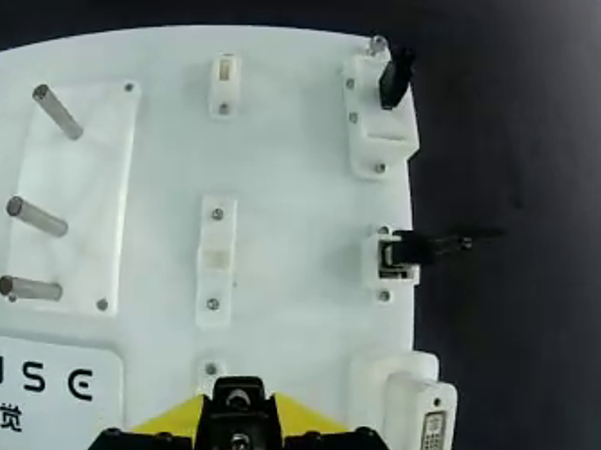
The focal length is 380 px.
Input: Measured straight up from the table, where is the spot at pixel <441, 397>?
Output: 0.064 metres.
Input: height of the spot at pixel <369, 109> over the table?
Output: 0.027 metres.
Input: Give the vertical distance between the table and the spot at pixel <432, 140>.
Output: 0.000 metres.
